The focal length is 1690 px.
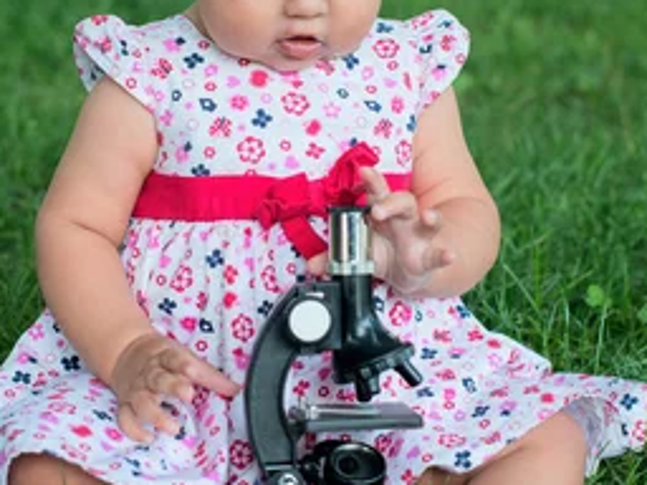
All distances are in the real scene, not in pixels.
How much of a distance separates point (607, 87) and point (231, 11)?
234 cm

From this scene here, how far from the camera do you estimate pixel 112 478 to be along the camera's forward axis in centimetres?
181

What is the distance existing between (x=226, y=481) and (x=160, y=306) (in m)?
0.24

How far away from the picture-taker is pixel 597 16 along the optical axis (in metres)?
5.04

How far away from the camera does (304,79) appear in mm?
2105

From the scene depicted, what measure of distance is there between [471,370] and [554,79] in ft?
7.21

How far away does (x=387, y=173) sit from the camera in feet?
6.94

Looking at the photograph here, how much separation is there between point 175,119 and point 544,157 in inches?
55.9

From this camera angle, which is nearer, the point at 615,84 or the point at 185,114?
the point at 185,114

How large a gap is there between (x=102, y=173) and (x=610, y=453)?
706mm

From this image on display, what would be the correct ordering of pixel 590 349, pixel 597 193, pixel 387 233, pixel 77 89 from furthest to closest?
pixel 77 89 > pixel 597 193 > pixel 590 349 > pixel 387 233

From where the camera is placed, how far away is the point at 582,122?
148 inches

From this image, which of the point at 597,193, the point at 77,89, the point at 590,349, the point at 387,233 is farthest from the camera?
the point at 77,89

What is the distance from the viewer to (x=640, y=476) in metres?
2.06

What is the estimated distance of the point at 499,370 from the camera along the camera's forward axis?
2.15 metres

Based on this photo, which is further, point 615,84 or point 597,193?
point 615,84

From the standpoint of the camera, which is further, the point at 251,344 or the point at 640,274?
the point at 640,274

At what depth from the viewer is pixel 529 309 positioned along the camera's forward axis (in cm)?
254

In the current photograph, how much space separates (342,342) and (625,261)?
94 cm

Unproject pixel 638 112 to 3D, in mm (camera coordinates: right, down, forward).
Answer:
(727, -301, 3902)

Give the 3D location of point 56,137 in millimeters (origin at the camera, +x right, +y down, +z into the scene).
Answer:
(-547, -215, 3473)

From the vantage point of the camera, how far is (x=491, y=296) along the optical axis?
8.43ft

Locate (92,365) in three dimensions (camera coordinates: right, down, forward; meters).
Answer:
(-0.27, 0.14, 1.97)
